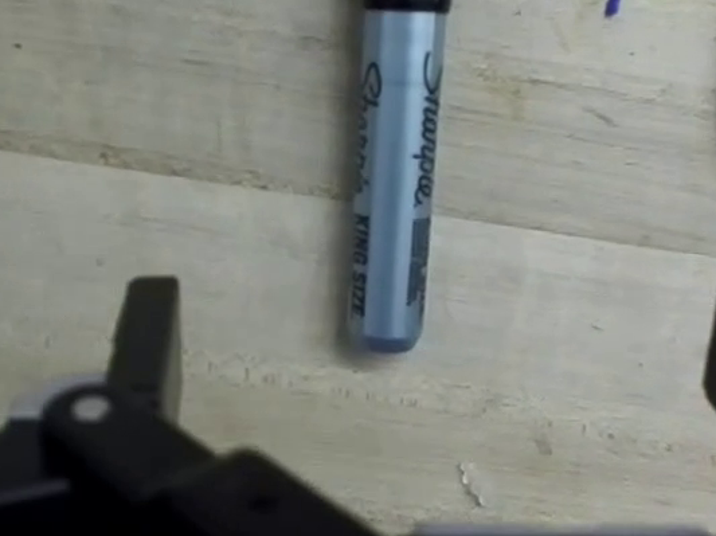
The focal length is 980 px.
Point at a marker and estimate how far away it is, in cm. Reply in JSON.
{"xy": [402, 79], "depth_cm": 24.6}
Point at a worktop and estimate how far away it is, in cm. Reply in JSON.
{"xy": [136, 61], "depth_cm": 26.7}
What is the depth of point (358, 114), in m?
0.27
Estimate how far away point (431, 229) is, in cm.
27.5
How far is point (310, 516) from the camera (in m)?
0.09
